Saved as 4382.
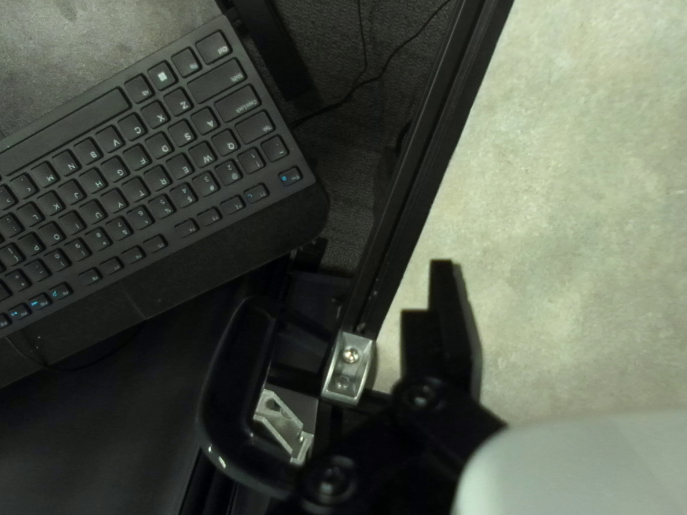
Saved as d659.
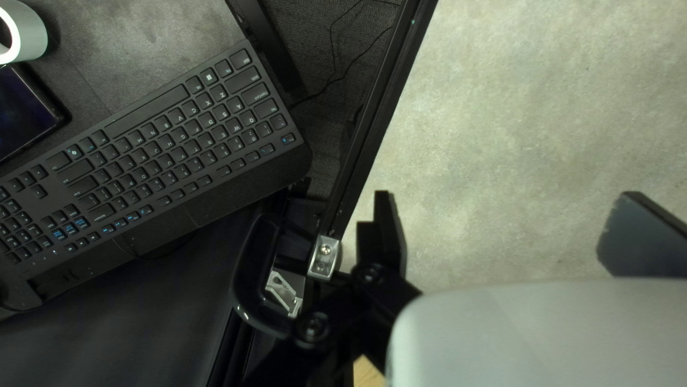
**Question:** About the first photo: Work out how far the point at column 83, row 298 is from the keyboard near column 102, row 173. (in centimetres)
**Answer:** 11.2 centimetres

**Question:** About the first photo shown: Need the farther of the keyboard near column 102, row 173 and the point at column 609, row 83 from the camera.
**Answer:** the keyboard near column 102, row 173

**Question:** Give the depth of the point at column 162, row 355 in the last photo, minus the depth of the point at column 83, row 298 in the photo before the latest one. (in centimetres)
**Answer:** 14.4 centimetres

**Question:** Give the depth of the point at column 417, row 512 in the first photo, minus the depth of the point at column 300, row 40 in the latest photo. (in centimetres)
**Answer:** -98.1 centimetres

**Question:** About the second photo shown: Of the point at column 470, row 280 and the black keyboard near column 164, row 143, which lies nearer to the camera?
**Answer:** the point at column 470, row 280

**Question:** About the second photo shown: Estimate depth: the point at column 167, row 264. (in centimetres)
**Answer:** 84.2 centimetres

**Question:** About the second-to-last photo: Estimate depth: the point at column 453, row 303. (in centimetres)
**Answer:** 12.6 centimetres

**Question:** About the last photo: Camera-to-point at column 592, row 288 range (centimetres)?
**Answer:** 8.0 centimetres

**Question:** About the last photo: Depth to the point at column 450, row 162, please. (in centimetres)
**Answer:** 29.2 centimetres

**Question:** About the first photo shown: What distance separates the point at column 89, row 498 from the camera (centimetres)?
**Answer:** 69.7 centimetres

